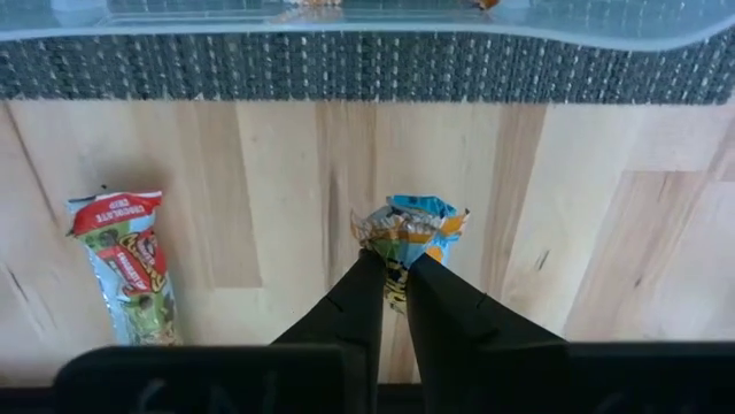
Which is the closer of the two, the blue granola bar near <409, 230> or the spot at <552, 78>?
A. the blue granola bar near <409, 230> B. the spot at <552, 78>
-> A.
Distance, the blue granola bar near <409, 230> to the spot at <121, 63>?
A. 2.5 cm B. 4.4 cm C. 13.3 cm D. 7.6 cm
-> C.
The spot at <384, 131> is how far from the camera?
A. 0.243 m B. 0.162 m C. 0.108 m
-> B.
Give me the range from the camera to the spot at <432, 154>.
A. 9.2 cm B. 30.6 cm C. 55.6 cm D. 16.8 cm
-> D.
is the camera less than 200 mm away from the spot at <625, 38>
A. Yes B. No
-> A.
